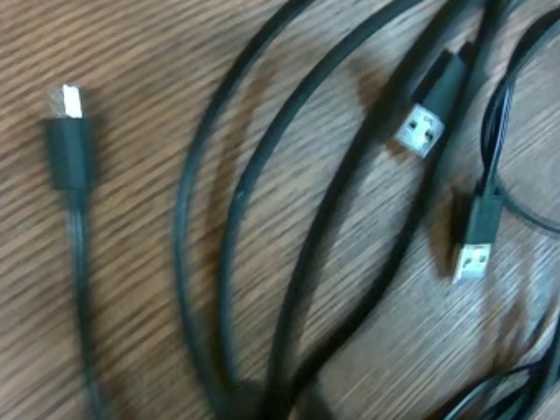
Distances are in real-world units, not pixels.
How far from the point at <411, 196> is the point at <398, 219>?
about 0.9 cm
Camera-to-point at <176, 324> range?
about 13.5 cm
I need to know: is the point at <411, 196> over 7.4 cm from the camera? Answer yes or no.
yes
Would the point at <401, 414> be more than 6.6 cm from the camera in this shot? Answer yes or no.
yes
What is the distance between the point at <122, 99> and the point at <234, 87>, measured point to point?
about 3.0 cm
